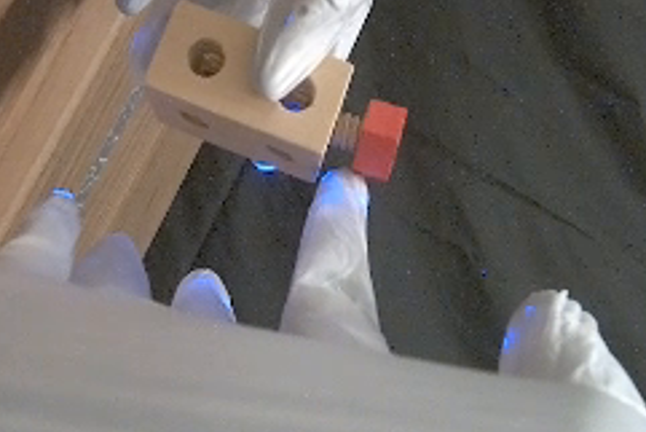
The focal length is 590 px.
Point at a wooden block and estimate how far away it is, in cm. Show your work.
Pixel: (207, 100)
Edge pixels: (157, 56), (334, 124)
Apparent size = sqrt((334 - 157)**2 + (124 - 56)**2) = 190 px
True size ~ 5.9 cm
Depth = focal length * true size / apparent size = 590 * 5.9 / 190 = 18.3 cm
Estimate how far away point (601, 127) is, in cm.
72.6
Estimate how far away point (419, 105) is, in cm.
71.5
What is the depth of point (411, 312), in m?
0.673
